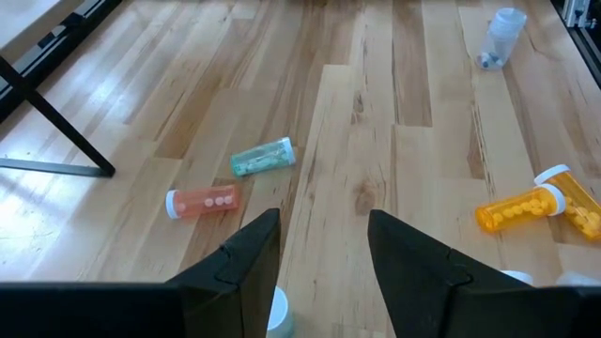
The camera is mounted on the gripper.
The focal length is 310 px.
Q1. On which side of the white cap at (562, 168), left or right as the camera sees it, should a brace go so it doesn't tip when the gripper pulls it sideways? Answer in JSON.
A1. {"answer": "left"}

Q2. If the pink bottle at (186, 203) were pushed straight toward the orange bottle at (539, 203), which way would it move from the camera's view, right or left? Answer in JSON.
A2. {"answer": "right"}

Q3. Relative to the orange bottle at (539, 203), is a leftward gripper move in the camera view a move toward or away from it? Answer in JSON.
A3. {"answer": "away from"}

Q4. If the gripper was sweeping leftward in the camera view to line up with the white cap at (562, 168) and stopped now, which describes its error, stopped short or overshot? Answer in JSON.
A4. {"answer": "overshot"}

